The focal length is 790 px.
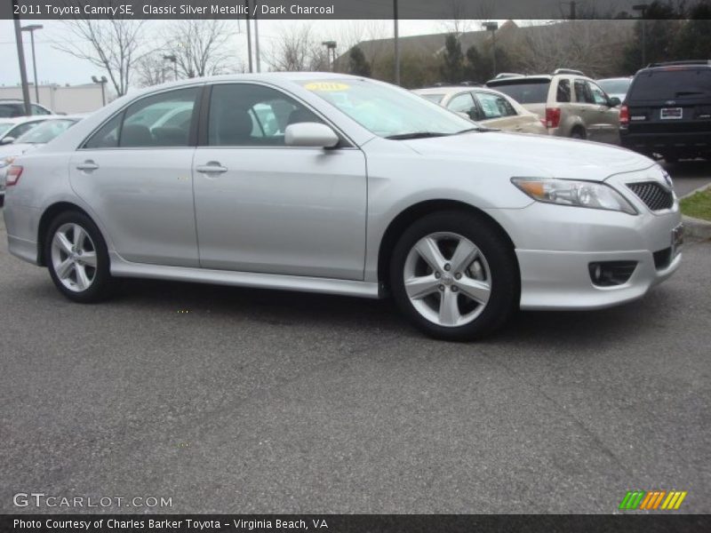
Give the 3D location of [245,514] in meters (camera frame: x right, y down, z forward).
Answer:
(-0.39, 0.88, 2.79)

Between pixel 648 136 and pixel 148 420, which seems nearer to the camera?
pixel 148 420

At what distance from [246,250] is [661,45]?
38.4 metres

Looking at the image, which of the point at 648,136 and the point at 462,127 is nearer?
the point at 462,127

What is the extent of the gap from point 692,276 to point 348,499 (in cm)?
388

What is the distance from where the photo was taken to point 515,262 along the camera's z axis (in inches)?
170

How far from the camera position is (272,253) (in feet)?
16.4

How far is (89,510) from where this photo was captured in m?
2.88

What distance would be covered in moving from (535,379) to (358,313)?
5.54 ft

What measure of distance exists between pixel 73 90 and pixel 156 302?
66.1 metres

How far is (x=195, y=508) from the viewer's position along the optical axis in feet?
9.37

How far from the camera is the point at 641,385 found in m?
3.77

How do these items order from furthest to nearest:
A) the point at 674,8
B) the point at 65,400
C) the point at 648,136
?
the point at 674,8 > the point at 648,136 > the point at 65,400

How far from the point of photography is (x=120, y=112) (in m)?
5.79

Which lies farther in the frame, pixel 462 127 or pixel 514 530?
pixel 462 127

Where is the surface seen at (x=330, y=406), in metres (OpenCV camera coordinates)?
(-0.12, 0.66, 3.72)

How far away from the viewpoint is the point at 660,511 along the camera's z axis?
106 inches

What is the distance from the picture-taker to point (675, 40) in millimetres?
37438

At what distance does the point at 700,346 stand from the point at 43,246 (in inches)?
184

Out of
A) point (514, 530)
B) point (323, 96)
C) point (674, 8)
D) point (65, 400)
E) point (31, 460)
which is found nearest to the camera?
point (514, 530)

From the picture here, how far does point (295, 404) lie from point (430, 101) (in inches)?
119

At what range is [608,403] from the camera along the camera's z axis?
358 centimetres

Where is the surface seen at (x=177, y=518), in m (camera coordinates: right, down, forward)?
(-0.63, 0.90, 2.80)
